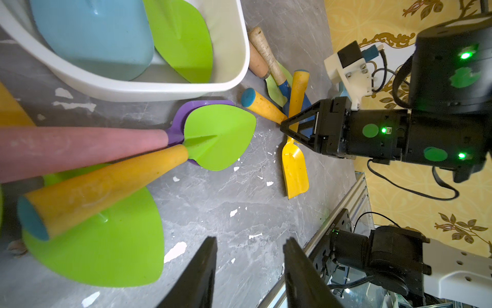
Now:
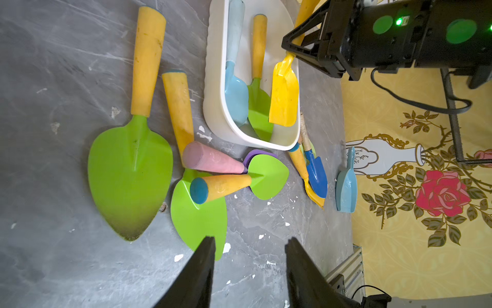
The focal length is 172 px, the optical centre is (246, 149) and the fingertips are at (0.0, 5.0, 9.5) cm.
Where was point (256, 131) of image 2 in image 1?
[180, 72]
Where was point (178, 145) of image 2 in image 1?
out of view
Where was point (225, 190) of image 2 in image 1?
[112, 191]
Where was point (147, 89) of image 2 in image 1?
out of view
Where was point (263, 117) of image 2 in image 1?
[190, 45]
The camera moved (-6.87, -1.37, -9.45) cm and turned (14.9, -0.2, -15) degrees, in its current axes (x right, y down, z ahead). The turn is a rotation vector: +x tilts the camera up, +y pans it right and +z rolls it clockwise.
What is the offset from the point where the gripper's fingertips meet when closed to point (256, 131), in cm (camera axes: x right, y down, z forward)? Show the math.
Same point in image 1: (180, 72)
Lens distortion: small
Without the rotation = (180, 72) rotated by (-14.9, 0.2, 15) degrees = (201, 108)
Shift in x = 201 - 256 = -55 px
Pixels from centre = 201 - 246 = -45 px
Depth = (focal length * move right - pixels from centre * move ahead) / shift = (172 * (-6.87) - (-45) * (-9.45)) / (-55) = (-1181.64 - 425.25) / (-55) = -1606.89 / (-55) = 29.2 cm
Right of the camera ~ 1.8 cm
Down from the camera ~ -2.8 cm
From the fingertips = (right, down, depth) - fingertips = (1.8, -2.8, 29.2) - (0.0, 5.0, 9.5) = (1.8, -7.8, 19.7) cm
Between the fingers? no
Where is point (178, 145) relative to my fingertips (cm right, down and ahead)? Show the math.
Same point in image 1: out of view, so can't triangulate
Depth ~ 20.0 cm
Right of the camera = (x - centre x) * depth / focal length = (178 - 246) * 20.0 / 172 = -7.9 cm
Down from the camera = (y - centre y) * depth / focal length = (145 - 149) * 20.0 / 172 = -0.5 cm
From the fingertips = (right, down, depth) - fingertips = (-7.9, -0.5, 20.0) - (0.0, 5.0, 9.5) = (-7.9, -5.5, 10.5) cm
Between the fingers? no
